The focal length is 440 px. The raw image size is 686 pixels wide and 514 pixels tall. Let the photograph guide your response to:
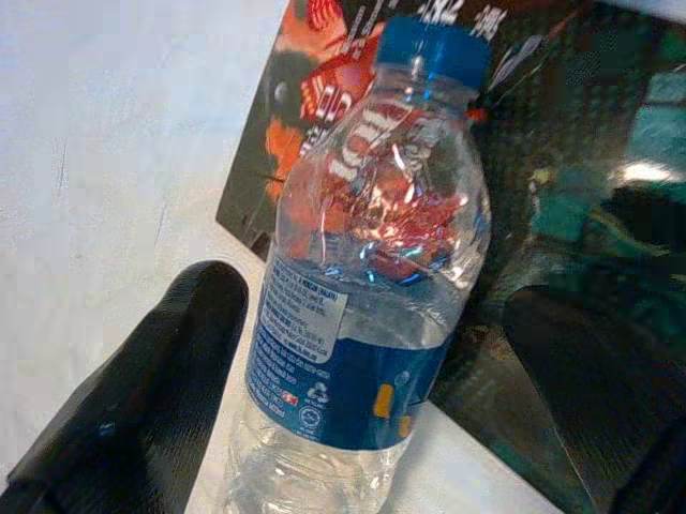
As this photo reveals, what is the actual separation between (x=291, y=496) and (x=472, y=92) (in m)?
0.132

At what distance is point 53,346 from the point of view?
0.366 m

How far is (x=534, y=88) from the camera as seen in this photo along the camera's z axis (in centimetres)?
12.8

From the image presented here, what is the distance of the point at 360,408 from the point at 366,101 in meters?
0.083

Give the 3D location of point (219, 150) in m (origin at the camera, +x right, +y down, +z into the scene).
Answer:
(-0.069, -0.059, 0.237)

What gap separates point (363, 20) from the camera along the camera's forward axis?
0.166m

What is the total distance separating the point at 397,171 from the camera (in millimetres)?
107

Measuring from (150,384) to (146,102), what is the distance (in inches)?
10.72

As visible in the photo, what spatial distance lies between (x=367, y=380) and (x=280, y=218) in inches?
2.04

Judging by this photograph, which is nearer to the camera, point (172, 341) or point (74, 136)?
point (172, 341)

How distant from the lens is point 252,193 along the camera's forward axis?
0.696 ft

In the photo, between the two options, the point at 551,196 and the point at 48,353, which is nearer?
the point at 551,196

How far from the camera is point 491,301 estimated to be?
0.144 meters

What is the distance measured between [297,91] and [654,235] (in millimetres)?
144

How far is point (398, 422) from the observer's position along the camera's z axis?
0.416ft

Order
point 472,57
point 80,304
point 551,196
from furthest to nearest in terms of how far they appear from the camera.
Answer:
point 80,304 → point 551,196 → point 472,57

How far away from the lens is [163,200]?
270 mm

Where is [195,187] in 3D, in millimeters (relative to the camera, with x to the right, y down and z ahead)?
(-86, -41, 250)

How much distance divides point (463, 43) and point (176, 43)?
0.220 metres

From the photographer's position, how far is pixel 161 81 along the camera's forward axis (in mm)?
272

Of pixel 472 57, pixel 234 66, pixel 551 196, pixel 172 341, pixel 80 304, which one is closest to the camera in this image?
pixel 172 341

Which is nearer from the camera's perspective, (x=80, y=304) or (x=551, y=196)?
(x=551, y=196)

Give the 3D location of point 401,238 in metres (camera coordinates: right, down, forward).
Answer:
(0.014, -0.005, 0.109)
